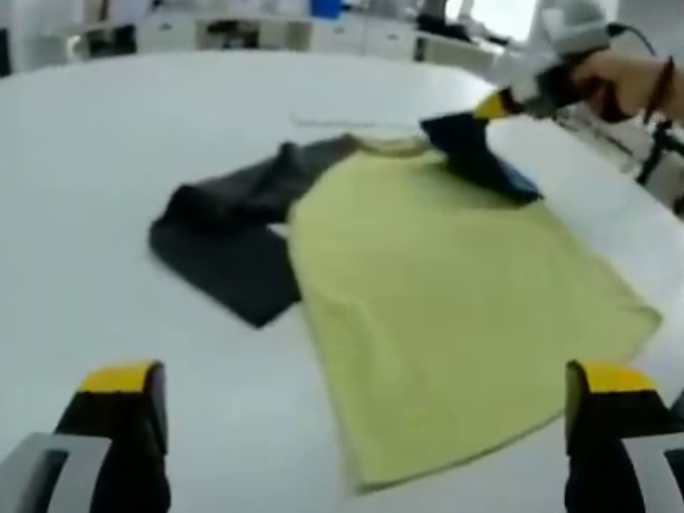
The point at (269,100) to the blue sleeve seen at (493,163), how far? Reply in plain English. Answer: Taking depth into account, the point at (269,100) and the blue sleeve seen at (493,163) are 41.0 cm apart.
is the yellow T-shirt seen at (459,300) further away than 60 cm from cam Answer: No
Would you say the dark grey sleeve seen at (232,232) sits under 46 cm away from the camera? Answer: Yes
